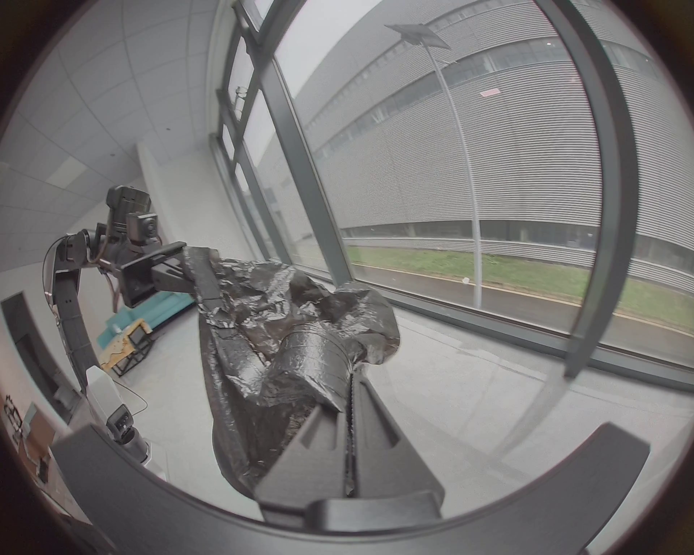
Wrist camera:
Prompt: Need depth of the surface at <390, 117> from the camera. Reply in plain English.
Response: From the lens, the surface at <390, 117> is about 584 mm away.

Prompt: distance camera the surface at <414, 330>
Reply in plain English.
Response: In this image, the depth of the surface at <414, 330> is roughly 875 mm.

Prompt: dist the surface at <444, 388> to the surface at <416, 215>? Reply in plain English.
Response: The estimated distance from the surface at <416, 215> to the surface at <444, 388> is 689 mm.

Prompt: Does the surface at <449, 341> or the surface at <444, 388> sit farther from the camera? Reply in plain English.
Response: Comparing the surface at <444, 388> and the surface at <449, 341>, the more distant object is the surface at <449, 341>.

Prompt: the depth at the surface at <496, 384>? Reply in plain English.
Response: Along the camera's viewing axis, the surface at <496, 384> is 490 mm out.

Prompt: Does the surface at <416, 215> lie beyond 1000 mm of the camera? Write 1 for yes and 0 for no.
Response: 0

Prompt: Camera-to-surface at <368, 125> range? Reply in plain English.
Response: The surface at <368, 125> lies at roughly 678 mm from the camera.

